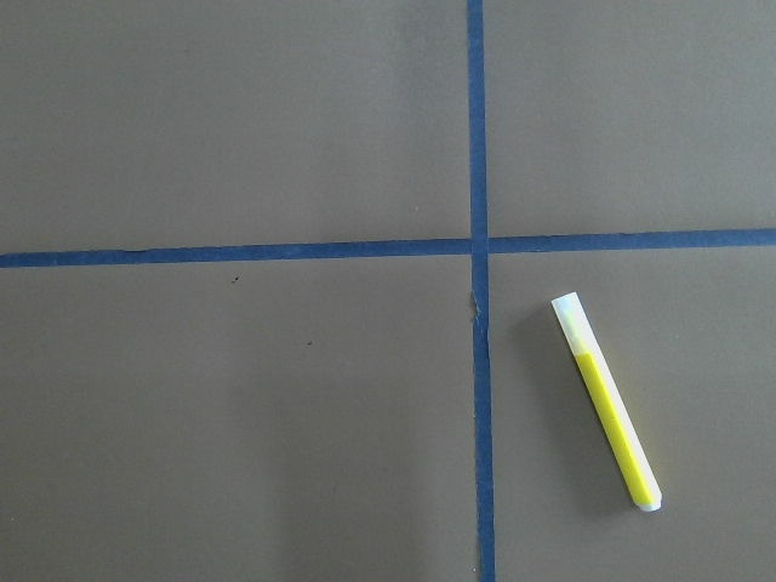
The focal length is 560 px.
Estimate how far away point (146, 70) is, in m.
0.38
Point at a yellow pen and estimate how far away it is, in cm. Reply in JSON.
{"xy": [618, 427], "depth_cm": 32.6}
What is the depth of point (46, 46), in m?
0.39
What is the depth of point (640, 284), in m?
0.34
